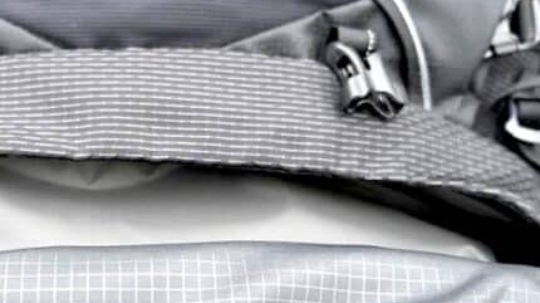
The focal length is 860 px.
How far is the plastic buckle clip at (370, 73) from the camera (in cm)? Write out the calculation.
Edge pixels: (336, 28), (383, 120)
Actual size ~ 3.9 cm
Apparent size = sqrt((383 - 336)**2 + (120 - 28)**2) = 103 px
Distance = focal length * actual size / apparent size = 860 * 3.9 / 103 = 32.6 cm
